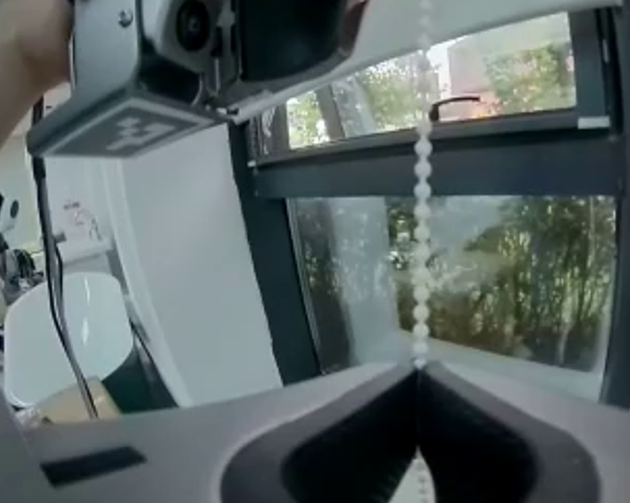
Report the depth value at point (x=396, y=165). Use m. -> 0.424 m
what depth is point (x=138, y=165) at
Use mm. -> 641 mm
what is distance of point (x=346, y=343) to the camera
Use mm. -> 961 mm
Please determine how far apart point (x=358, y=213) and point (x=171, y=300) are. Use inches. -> 18.7 in
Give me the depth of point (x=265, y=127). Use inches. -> 29.1 in
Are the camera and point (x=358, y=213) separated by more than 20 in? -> yep
